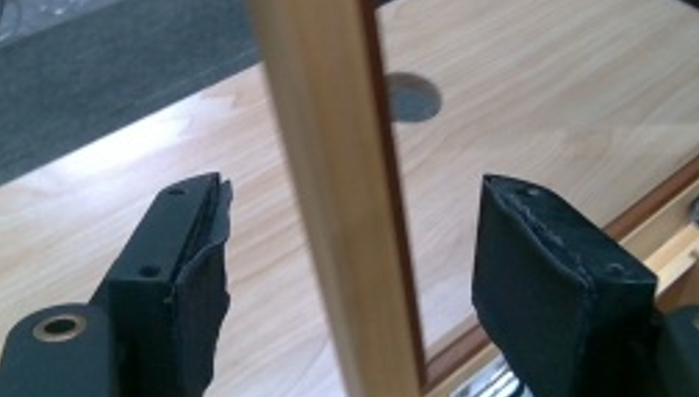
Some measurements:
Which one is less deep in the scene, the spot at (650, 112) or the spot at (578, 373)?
spot at (578, 373)
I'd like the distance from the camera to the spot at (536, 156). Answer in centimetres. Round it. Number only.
38
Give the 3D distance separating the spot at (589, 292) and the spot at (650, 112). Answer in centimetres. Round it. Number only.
38
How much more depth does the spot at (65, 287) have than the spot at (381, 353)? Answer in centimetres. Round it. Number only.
13
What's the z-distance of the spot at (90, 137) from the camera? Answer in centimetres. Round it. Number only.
123
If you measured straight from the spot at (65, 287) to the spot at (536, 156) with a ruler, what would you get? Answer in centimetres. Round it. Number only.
28
